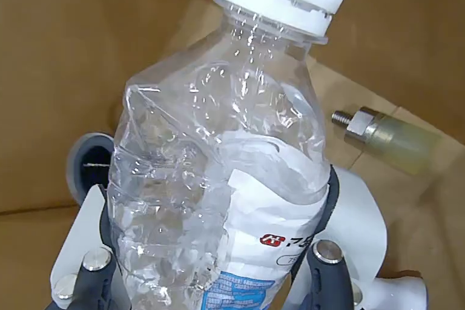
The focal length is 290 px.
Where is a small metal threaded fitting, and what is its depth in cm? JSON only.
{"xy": [385, 137], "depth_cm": 16.1}
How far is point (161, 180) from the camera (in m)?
0.092
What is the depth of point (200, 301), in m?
0.098
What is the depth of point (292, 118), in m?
0.082
